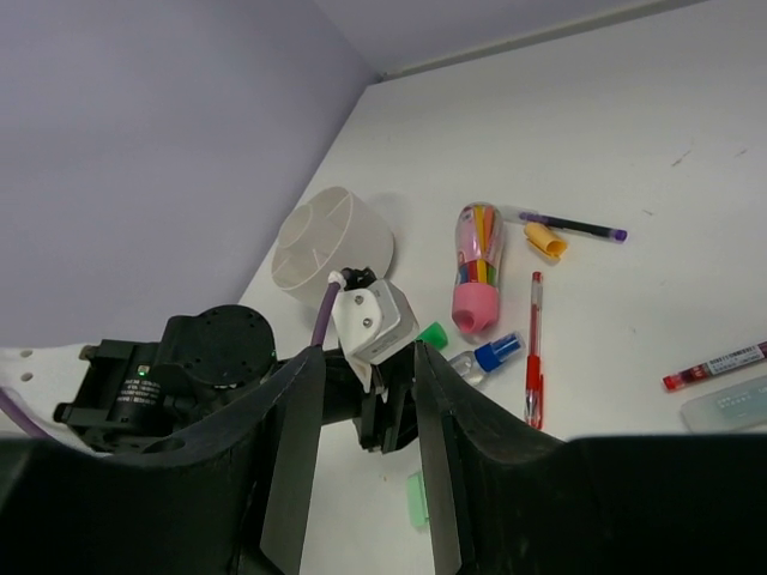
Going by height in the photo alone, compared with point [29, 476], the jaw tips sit higher.
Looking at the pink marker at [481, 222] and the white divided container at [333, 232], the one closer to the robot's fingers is the pink marker.
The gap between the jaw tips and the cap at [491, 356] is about 275 millimetres.
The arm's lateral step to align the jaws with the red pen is 126 millimetres to the right.
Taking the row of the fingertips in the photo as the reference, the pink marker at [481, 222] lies above it.
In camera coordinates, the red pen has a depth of 384 millimetres.
